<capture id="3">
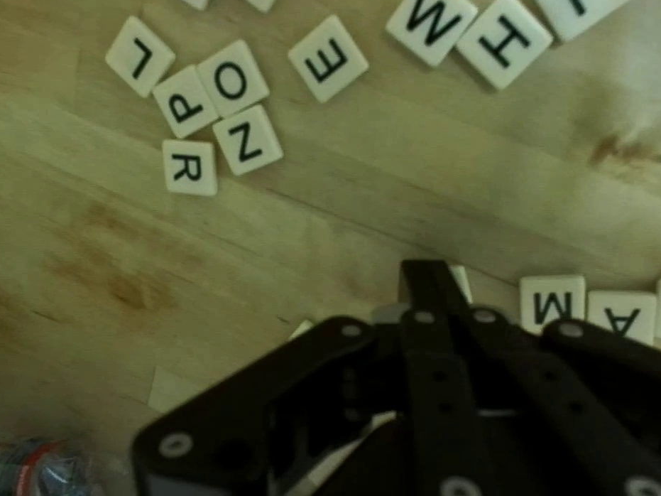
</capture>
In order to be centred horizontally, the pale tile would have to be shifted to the right.
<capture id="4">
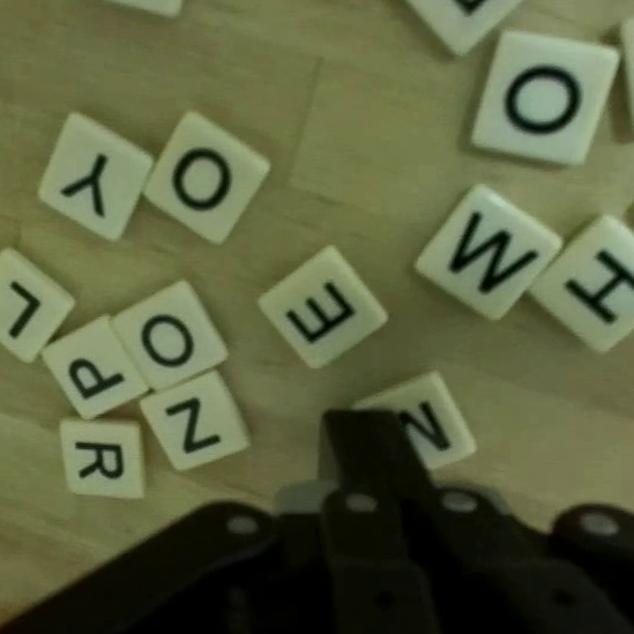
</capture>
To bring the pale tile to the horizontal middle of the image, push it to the left.
